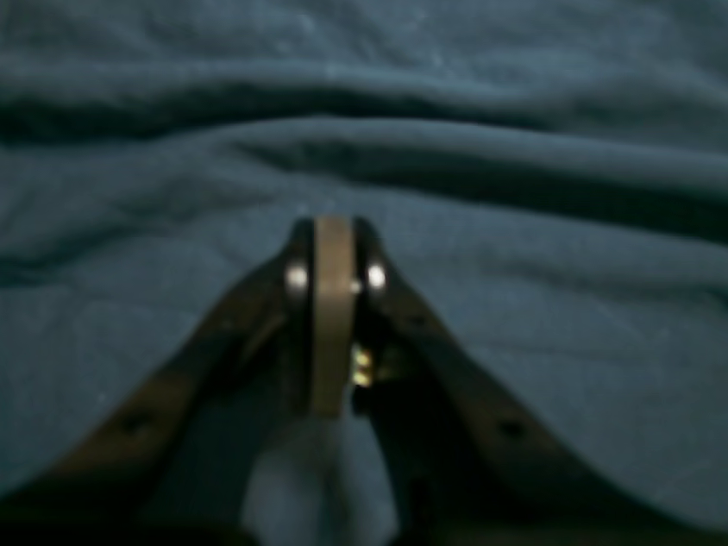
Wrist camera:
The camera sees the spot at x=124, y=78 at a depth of 15.0 cm.
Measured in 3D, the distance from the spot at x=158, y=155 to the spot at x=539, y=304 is 13.9 cm.
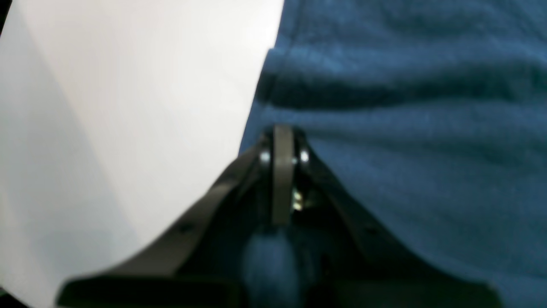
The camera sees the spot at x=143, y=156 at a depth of 12.5 cm.
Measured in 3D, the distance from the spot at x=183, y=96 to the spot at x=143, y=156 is 3.9 cm.
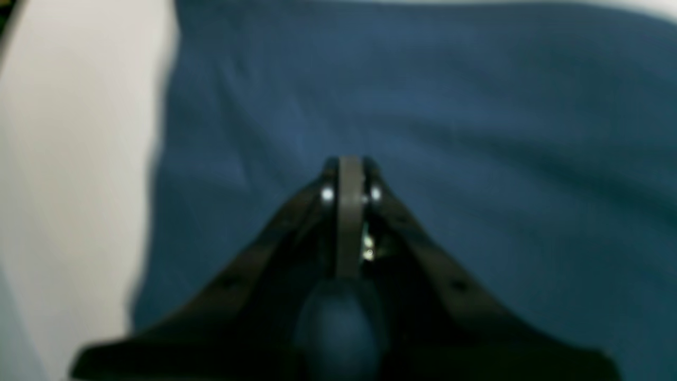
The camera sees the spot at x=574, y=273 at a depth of 14.1 cm.
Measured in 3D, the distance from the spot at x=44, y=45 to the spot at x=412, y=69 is 23.9 cm.
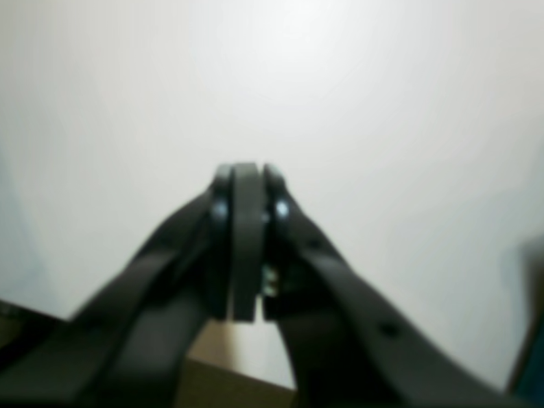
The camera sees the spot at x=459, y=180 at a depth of 17.9 cm.
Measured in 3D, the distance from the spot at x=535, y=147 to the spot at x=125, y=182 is 19.0 cm.
